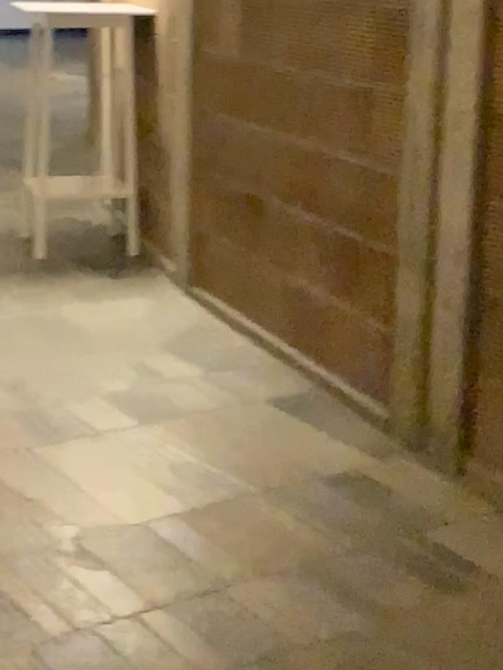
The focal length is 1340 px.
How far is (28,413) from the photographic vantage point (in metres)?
4.24

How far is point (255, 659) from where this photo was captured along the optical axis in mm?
2918

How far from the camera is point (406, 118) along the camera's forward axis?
396 centimetres

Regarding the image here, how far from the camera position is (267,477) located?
3884mm

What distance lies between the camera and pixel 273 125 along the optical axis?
4789 millimetres

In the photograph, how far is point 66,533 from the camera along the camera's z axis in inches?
136

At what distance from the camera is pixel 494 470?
3827 mm

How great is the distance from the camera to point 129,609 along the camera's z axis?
10.2 ft

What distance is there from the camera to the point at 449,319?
3.90 m
